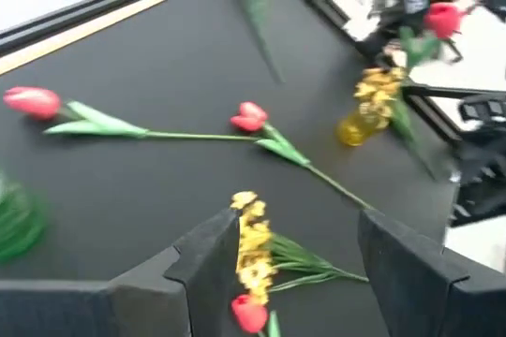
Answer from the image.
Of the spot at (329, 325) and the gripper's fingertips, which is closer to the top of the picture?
the gripper's fingertips
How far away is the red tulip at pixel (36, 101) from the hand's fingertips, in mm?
397
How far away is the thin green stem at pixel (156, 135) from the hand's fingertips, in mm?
381
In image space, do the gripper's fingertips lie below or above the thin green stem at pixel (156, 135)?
below
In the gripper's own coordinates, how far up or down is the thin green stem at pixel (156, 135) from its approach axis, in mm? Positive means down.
45
